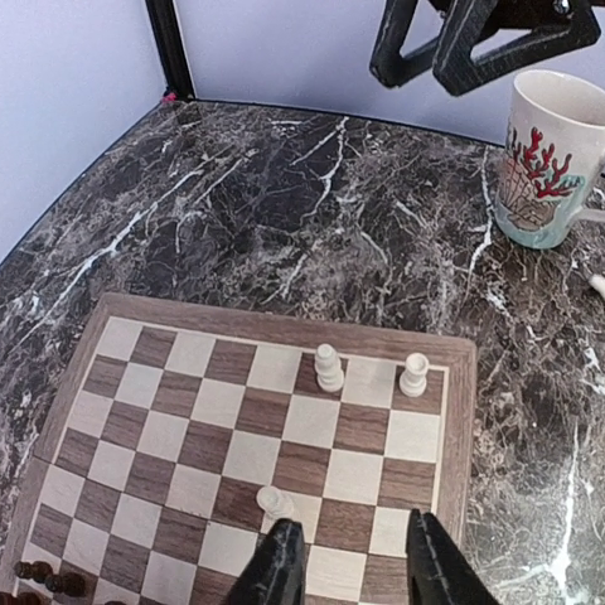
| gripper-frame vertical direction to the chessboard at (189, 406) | down |
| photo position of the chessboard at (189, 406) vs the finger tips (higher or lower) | higher |
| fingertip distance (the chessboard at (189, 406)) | 7.8 inches |
